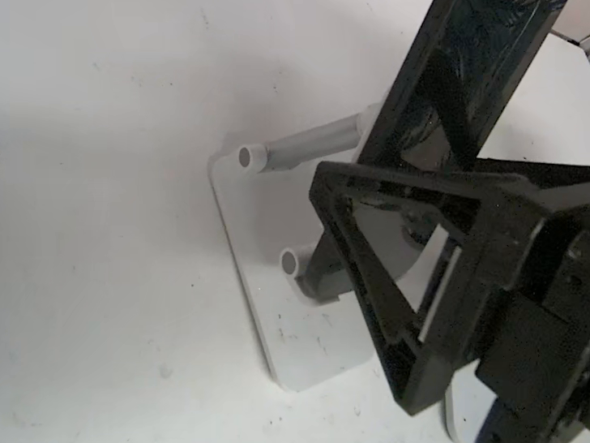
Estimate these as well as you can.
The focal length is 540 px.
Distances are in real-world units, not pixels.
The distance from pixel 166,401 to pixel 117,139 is 10.9 centimeters.
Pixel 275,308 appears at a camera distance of 26.8 centimeters.
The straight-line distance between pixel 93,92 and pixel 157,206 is 5.9 centimeters.
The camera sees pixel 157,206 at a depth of 24.8 centimeters.
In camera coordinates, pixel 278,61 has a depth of 33.8 centimeters.
